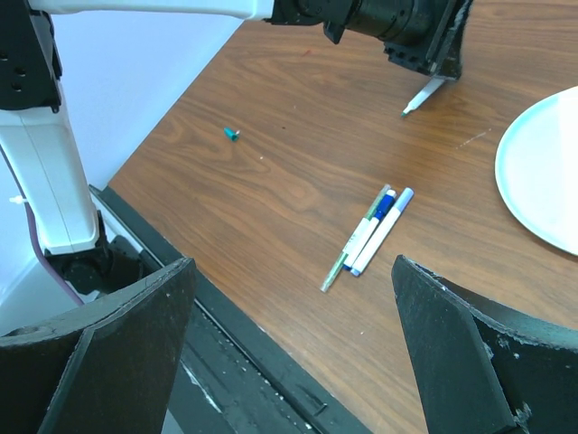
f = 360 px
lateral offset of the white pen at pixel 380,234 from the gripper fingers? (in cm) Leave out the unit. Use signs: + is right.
10.0
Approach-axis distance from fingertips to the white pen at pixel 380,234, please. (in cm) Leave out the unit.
17.3
